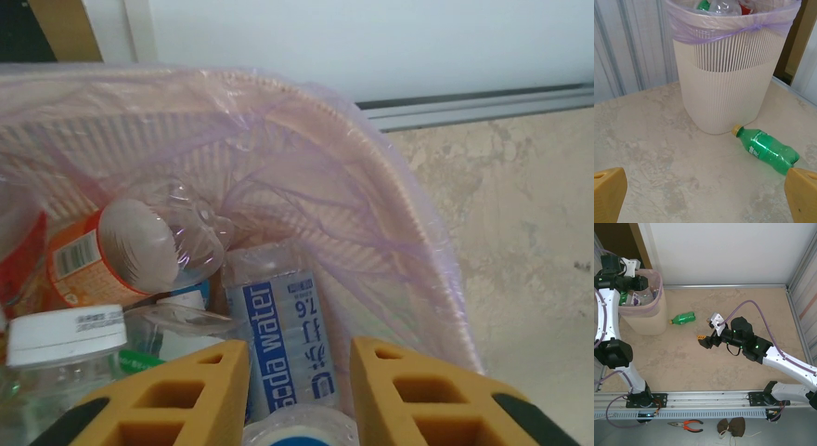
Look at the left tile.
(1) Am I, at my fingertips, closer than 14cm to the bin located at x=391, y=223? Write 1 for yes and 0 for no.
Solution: 1
